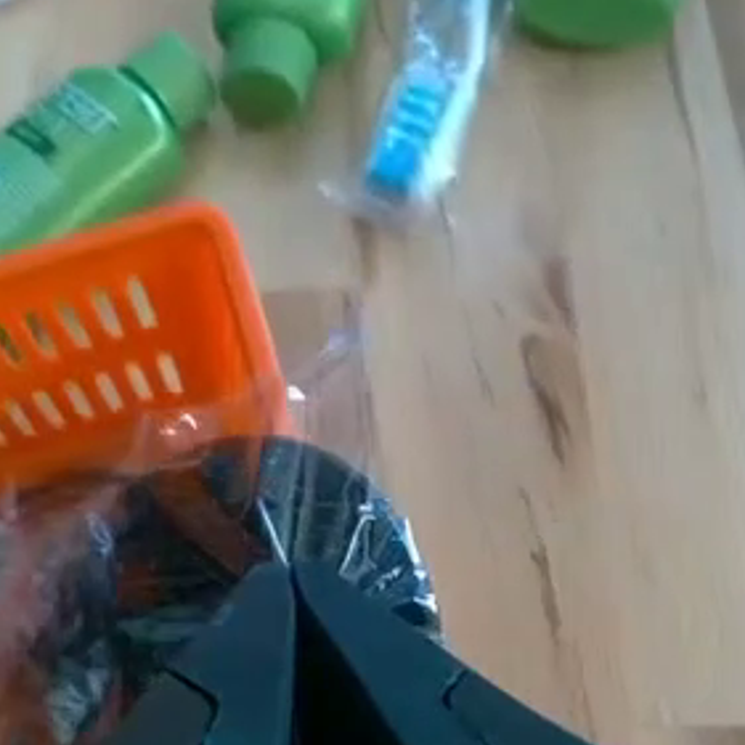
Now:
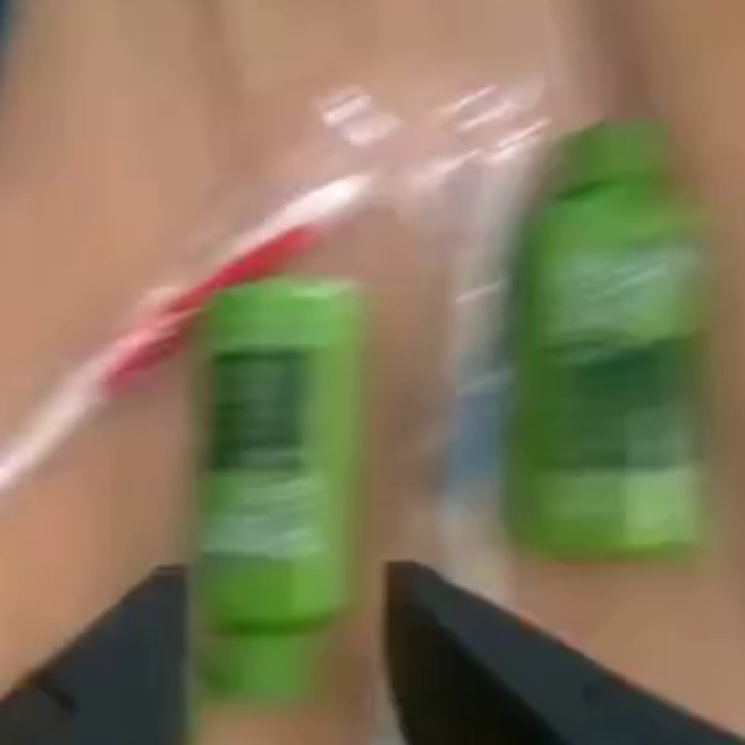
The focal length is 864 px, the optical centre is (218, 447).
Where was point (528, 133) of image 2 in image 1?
out of view
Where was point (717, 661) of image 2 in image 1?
[687, 130]
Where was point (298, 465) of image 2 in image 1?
out of view
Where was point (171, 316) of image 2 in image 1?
out of view
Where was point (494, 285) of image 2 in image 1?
out of view
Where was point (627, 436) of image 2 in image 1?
out of view
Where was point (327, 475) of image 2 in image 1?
out of view
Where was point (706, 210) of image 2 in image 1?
out of view
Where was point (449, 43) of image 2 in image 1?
out of view
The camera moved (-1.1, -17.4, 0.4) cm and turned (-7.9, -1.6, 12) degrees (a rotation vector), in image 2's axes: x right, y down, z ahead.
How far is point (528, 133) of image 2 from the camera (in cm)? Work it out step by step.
Match in image 1: out of view, so can't triangulate
Depth ≈ 21.6 cm
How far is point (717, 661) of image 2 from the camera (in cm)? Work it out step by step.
Match in image 1: (687, 130)
Lens distortion: small
Without the rotation = (687, 130) rotated by (7.9, 1.6, -12) degrees = (658, -123)
Parallax in y = -123 - 661 = -784 px
Pixels from centre = -123 - 447 = -570 px
Depth = (focal length · move down - pixels from centre · move ahead) / parallax = (864 · (-17.4) - (-570) · 0.4) / (-784) = (-15033.6 - (-228)) / (-784) = -14805.6 / (-784) = 18.9 cm
